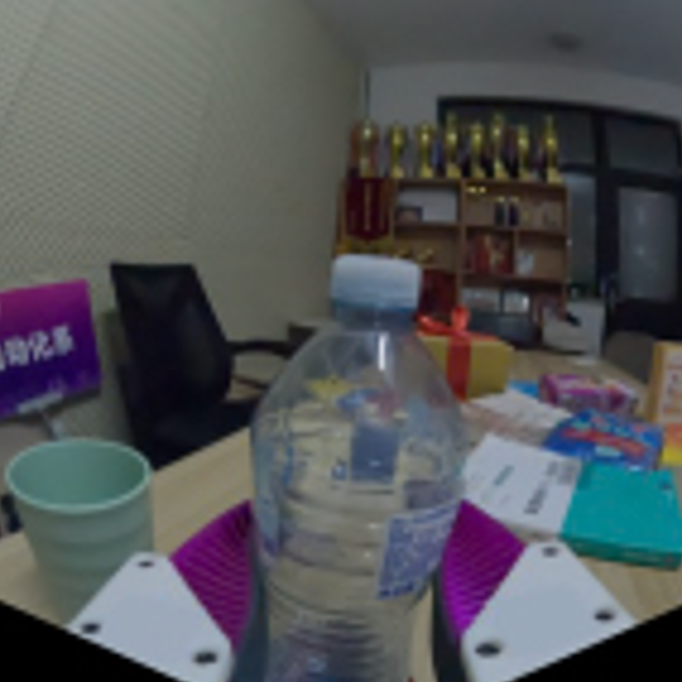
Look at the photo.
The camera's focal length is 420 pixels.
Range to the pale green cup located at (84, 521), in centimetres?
14.6 cm from the camera.
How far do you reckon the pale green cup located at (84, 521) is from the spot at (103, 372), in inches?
Roughly 63.8 in.
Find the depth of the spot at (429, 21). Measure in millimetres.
Roughly 2437 mm.
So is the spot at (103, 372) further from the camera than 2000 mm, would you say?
no
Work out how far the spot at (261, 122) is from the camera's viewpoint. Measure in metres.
2.204 m, roughly.
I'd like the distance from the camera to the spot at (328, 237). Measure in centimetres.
Looks like 322.4 cm.
